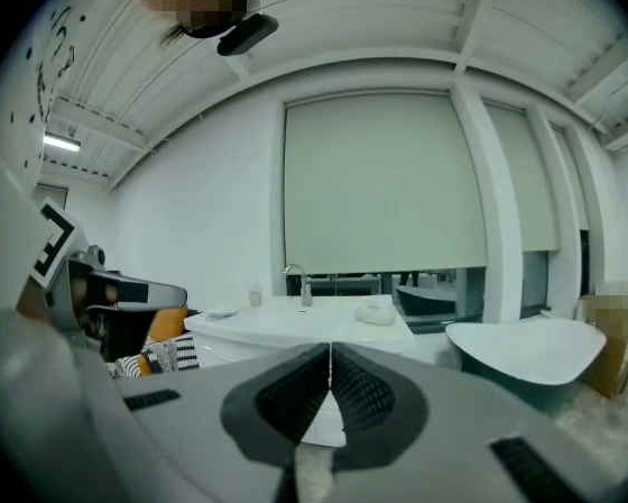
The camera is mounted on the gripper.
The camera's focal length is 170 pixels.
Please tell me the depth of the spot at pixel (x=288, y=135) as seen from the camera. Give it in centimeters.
Its depth is about 137.3 cm.
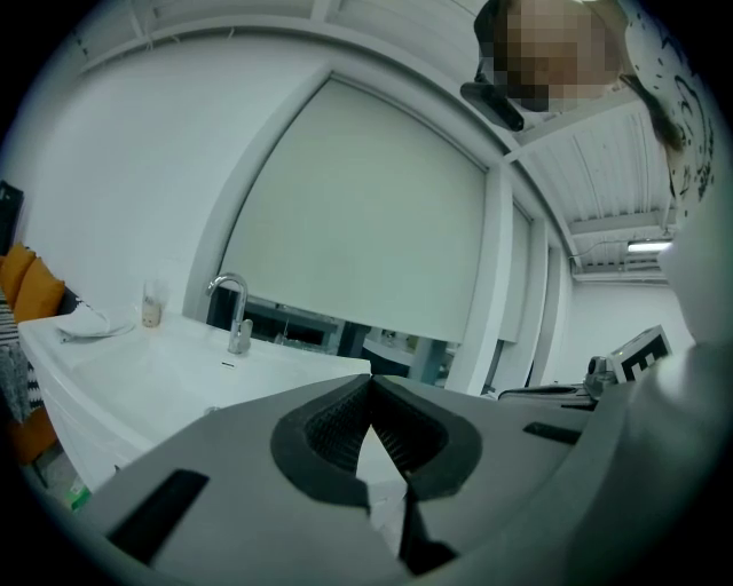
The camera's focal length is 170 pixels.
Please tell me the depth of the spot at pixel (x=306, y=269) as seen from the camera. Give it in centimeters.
Its depth is about 80.1 cm.
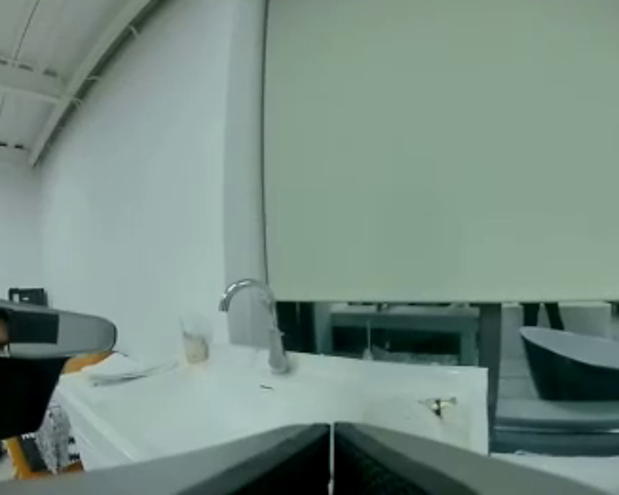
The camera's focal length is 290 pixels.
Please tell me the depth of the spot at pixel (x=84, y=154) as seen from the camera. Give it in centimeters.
Its depth is about 185.5 cm.
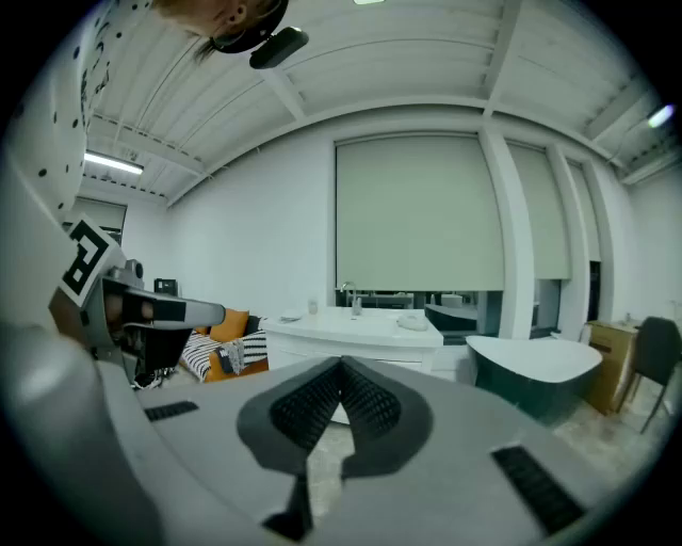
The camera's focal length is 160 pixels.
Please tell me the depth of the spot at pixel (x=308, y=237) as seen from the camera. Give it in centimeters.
Its depth is about 141.0 cm.
